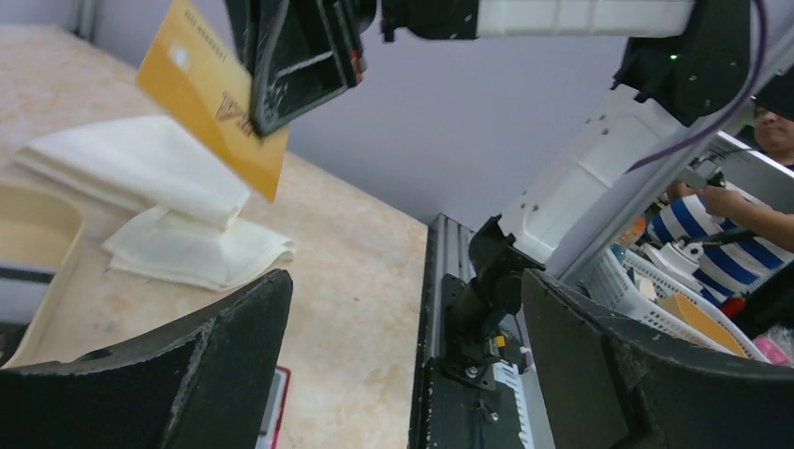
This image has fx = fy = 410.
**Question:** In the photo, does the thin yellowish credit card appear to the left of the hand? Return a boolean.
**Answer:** true

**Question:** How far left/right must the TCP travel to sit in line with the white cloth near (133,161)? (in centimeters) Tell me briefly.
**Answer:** 29.2 centimeters to the left, roughly.

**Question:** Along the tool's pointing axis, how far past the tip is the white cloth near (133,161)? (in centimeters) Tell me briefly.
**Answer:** About 24.9 centimeters along the axis.

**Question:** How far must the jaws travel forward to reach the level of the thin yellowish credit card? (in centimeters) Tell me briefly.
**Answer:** 7.3 centimeters.

